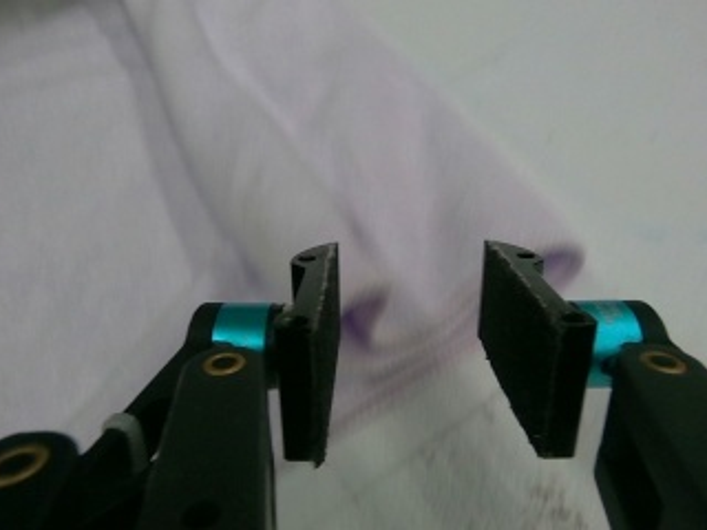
Question: closer one? the point at x=277, y=263 / the point at x=641, y=56
Answer: The point at x=277, y=263

Question: What distance separates the towel at x=60, y=166 from the camera?
Answer: 24.6 centimetres

Question: Could you estimate how far the point at x=210, y=164 is from the camera?
Answer: 22.4 centimetres

Question: What's the depth to the point at x=91, y=327?
Answer: 18.7 centimetres

Question: Is the point at x=5, y=336 nearer the camera than the point at x=509, y=54, or is it the reverse?
Answer: The point at x=5, y=336

Question: From where this photo was taken, how far away is the point at x=32, y=414?
Answer: 17.1 centimetres

